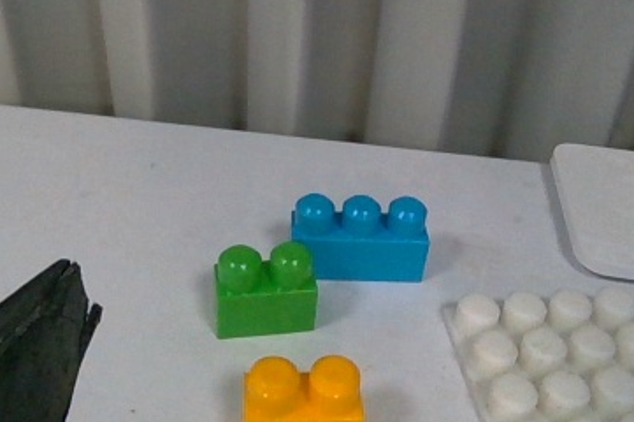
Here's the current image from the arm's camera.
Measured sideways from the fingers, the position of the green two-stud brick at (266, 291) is three centimetres left.
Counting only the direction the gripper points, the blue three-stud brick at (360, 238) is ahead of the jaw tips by thirty-two centimetres.
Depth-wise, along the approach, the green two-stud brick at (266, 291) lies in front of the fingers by twenty-six centimetres.
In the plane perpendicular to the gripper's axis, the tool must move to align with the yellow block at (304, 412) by one centimetre left and twenty-three centimetres down.
